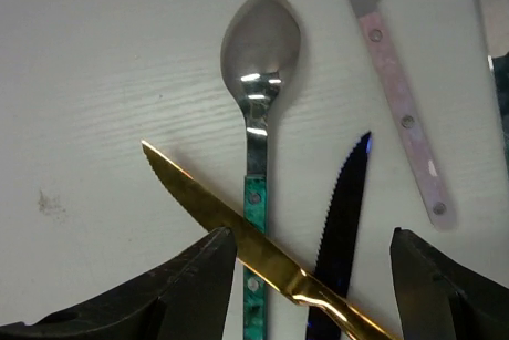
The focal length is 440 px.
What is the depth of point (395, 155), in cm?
22.4
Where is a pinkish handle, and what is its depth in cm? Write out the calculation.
Location: (408, 123)
Edges: (368, 13), (447, 229)
Size in pixels = √((447 − 368)² + (229 − 13)²) = 230 px
Actual size ≈ 11.5 cm
Distance from the camera = focal length × actual size ÷ size in pixels = 440 × 11.5 ÷ 230 = 22.0 cm
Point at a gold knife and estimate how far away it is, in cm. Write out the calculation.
Location: (259, 254)
Edges: (264, 279), (284, 253)
Size in pixels = √((284 − 264)² + (279 − 253)²) = 33 px
Actual size ≈ 1.7 cm
Distance from the camera = focal length × actual size ÷ size in pixels = 440 × 1.7 ÷ 33 = 22.7 cm
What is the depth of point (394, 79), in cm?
21.7
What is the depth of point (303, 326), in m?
0.235
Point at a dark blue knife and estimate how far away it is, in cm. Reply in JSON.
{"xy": [338, 246], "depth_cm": 22.8}
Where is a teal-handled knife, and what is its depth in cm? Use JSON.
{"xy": [495, 2], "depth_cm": 21.2}
